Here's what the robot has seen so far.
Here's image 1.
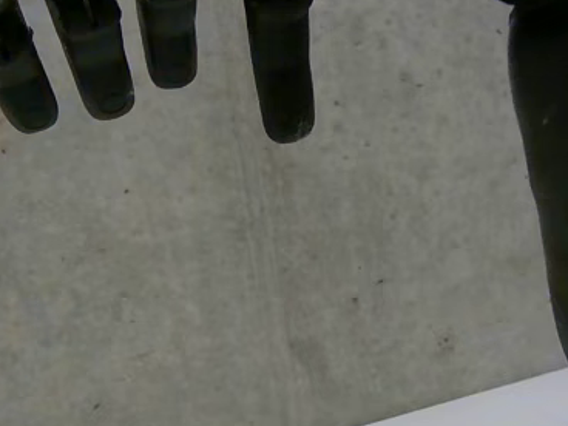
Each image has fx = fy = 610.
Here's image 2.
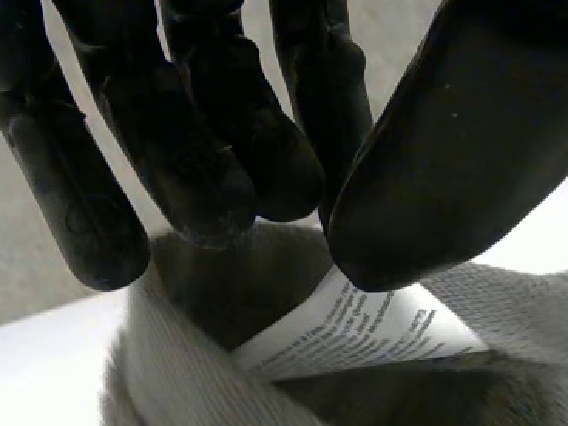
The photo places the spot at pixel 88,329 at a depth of 57.1 centimeters.
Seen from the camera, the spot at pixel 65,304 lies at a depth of 64.9 centimeters.
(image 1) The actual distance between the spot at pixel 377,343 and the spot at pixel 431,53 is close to 35.3 centimeters.
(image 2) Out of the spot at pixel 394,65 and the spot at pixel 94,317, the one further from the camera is the spot at pixel 394,65.
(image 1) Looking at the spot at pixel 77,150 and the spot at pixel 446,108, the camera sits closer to the spot at pixel 77,150.
